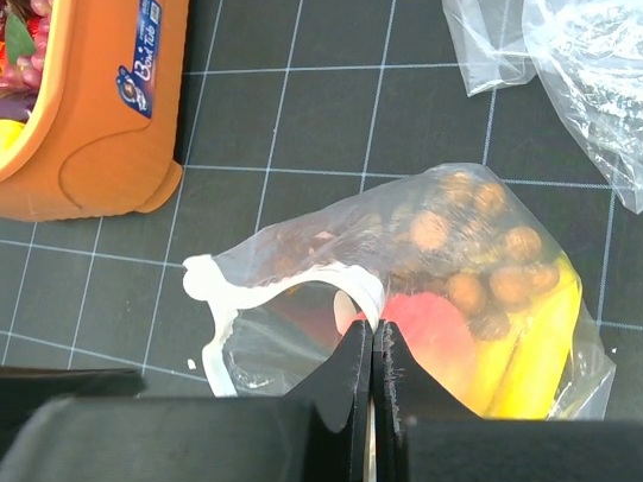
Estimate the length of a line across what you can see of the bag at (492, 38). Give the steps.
Physical size ≈ 5.8 cm
Edge pixels: (454, 45), (521, 34)
Size in pixels = √((521 - 454)² + (45 - 34)²) = 68 px
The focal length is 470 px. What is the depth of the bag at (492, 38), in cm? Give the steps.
Distance = focal length · physical size / size in pixels = 470 · 5.8 / 68 = 40.1 cm
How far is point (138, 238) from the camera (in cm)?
50.6
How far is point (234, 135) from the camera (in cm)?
48.5
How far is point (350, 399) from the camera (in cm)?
8.3
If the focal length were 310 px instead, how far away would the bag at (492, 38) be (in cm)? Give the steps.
Distance = focal length · physical size / size in pixels = 310 · 5.8 / 68 = 26.4 cm
